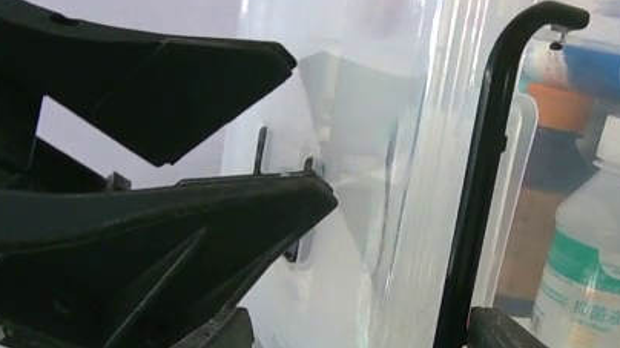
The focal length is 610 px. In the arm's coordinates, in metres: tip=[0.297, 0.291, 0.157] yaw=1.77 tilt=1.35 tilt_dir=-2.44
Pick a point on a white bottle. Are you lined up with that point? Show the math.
White bottle: at (617, 246)
Going straight down, the gripper lands at: (436, 316)
Offset right in the image ≈ -0.011 m (measured parallel to the ground, though from here the point appears right of the landing spot)
Offset up in the image ≈ 0.024 m
Image right, in the arm's axes = (cos(yaw), sin(yaw)) = (cos(1.77), sin(1.77)) = (-0.198, 0.980)
Image up, in the arm's axes = (-sin(yaw), cos(yaw)) = (-0.980, -0.198)
Move = offset right × image right + offset up × image up = -0.011 × (-0.198, 0.980) + 0.024 × (-0.980, -0.198) = (-0.021, -0.016) m
New position = tip + move = (0.297, 0.291) + (-0.021, -0.016) = (0.276, 0.275) m
Length of the move = √((-0.021)² + (-0.016)²) = 0.026 m
Lined up (within 0.02 m)? 0.026 ≥ 0.02, so no
